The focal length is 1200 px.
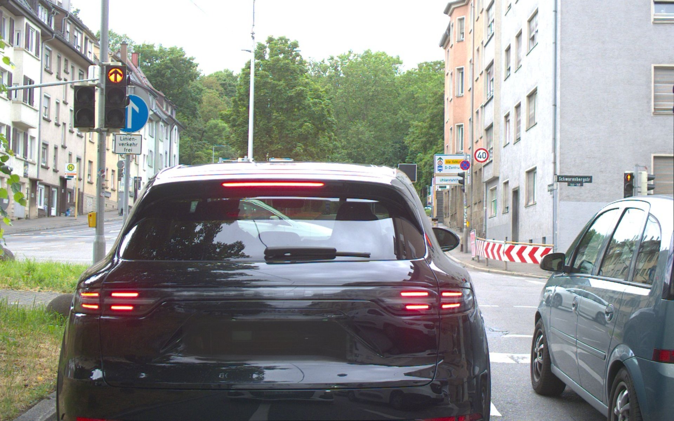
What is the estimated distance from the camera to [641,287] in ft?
21.9

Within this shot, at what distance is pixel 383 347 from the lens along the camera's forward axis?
488 centimetres

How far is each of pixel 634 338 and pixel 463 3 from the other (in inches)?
2355

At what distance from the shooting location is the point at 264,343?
4852 mm

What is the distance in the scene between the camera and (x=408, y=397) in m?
4.83

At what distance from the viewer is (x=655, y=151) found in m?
36.0

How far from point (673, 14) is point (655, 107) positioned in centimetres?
528

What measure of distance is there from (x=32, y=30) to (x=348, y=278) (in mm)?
65171

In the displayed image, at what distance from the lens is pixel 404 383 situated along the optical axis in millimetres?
5010

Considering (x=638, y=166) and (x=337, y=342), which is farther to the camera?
(x=638, y=166)

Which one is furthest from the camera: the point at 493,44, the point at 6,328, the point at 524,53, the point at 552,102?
the point at 493,44

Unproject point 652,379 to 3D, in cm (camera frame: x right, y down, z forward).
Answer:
(171, 93, 649)

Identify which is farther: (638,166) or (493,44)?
(493,44)

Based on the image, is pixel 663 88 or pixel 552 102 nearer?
pixel 663 88

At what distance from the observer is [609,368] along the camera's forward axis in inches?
282

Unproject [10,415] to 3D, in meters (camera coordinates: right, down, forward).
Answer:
(-2.00, 1.29, 7.43)

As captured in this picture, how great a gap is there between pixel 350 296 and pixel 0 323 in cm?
684

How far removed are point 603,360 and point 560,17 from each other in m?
32.0

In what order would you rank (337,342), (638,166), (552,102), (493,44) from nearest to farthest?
(337,342), (638,166), (552,102), (493,44)

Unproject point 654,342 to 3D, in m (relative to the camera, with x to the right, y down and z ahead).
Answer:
(1.70, 0.72, 6.39)

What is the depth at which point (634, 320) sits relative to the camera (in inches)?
262

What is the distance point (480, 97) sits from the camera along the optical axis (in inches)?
2454

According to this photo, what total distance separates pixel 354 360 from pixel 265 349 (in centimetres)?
36
